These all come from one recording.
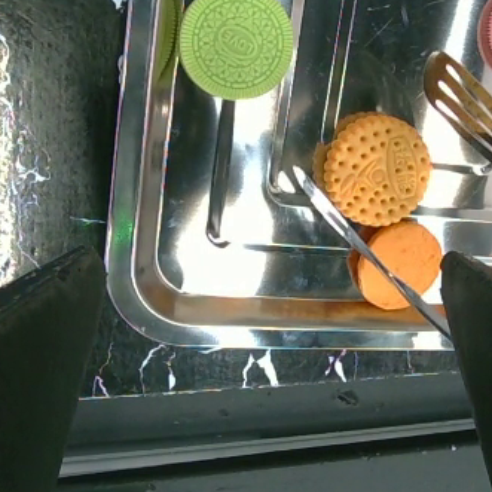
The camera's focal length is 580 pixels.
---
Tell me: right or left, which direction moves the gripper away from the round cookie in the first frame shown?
left
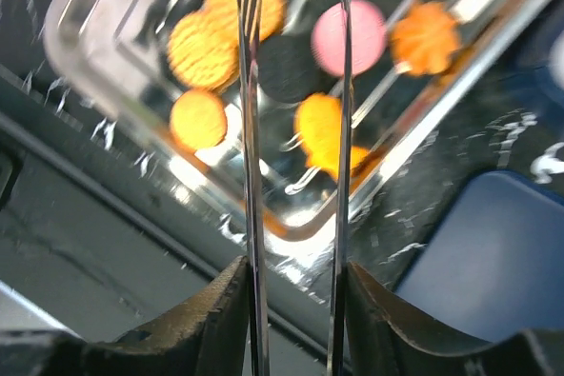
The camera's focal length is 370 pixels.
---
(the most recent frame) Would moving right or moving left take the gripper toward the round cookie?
left
